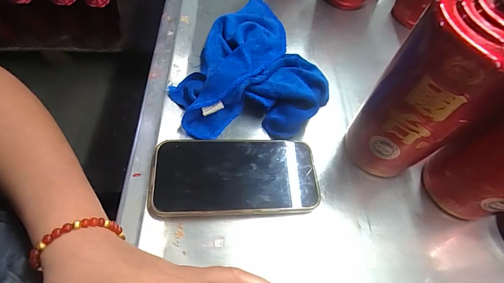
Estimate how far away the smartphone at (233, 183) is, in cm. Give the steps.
Opposite edges: (150, 178), (318, 179)
True size across the line of sight: about 16.4 cm
Size in the image = sqrt((318 - 150)^2 + (179 - 178)^2) = 168 px
Focal length: about 300 px
Depth = focal length * true size / size in the image = 300 * 16.4 / 168 = 29.3 cm
